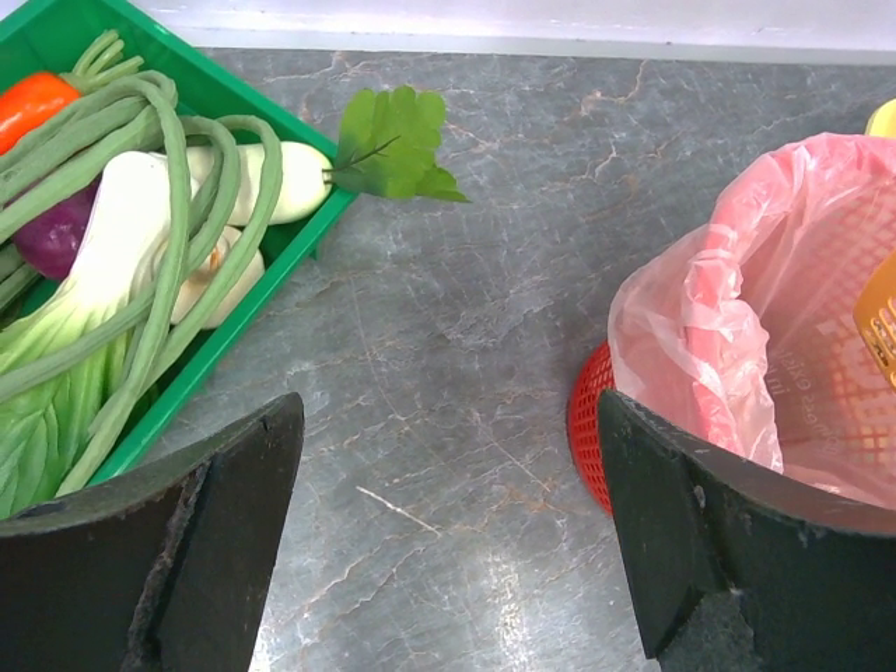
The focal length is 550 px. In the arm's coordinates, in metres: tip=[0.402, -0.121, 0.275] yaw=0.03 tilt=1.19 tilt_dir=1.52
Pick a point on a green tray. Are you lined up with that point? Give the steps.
Green tray: pixel (45, 35)
Going straight down, the gripper lands at: (378, 475)
Offset right in the image ~ -0.241 m
Offset up in the image ~ 0.283 m
Image right, in the arm's axes = (cos(yaw), sin(yaw)) = (cos(0.03), sin(0.03)) = (1.000, 0.030)
Image up, in the arm's axes = (-sin(yaw), cos(yaw)) = (-0.030, 1.000)
Move = offset right * image right + offset up * image up = -0.241 * (1.000, 0.030) + 0.283 * (-0.030, 1.000) = (-0.249, 0.276) m
New position = tip + move = (0.402, -0.121) + (-0.249, 0.276) = (0.153, 0.155) m
Length of the move = sqrt((-0.249)**2 + 0.276**2) = 0.372 m
Lined up (within 0.02 m)? 0.372 >= 0.02, so no
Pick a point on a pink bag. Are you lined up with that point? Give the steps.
Pink bag: pixel (735, 342)
Going straight down, the gripper lands at: (378, 475)
Offset right in the image ~ 0.129 m
Offset up in the image ~ 0.040 m
Image right, in the arm's axes = (cos(yaw), sin(yaw)) = (cos(0.03), sin(0.03)) = (1.000, 0.030)
Image up, in the arm's axes = (-sin(yaw), cos(yaw)) = (-0.030, 1.000)
Move = offset right * image right + offset up * image up = 0.129 * (1.000, 0.030) + 0.040 * (-0.030, 1.000) = (0.128, 0.044) m
New position = tip + move = (0.402, -0.121) + (0.128, 0.044) = (0.530, -0.077) m
Length of the move = sqrt(0.128**2 + 0.044**2) = 0.135 m
Lined up (within 0.02 m)? 0.135 >= 0.02, so no
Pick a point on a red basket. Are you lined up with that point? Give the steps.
Red basket: pixel (595, 377)
Going straight down, the gripper lands at: (378, 475)
Offset right in the image ~ 0.142 m
Offset up in the image ~ 0.063 m
Image right, in the arm's axes = (cos(yaw), sin(yaw)) = (cos(0.03), sin(0.03)) = (1.000, 0.030)
Image up, in the arm's axes = (-sin(yaw), cos(yaw)) = (-0.030, 1.000)
Move = offset right * image right + offset up * image up = 0.142 * (1.000, 0.030) + 0.063 * (-0.030, 1.000) = (0.140, 0.067) m
New position = tip + move = (0.402, -0.121) + (0.140, 0.067) = (0.542, -0.054) m
Length of the move = sqrt(0.140**2 + 0.067**2) = 0.155 m
Lined up (within 0.02 m)? 0.155 >= 0.02, so no
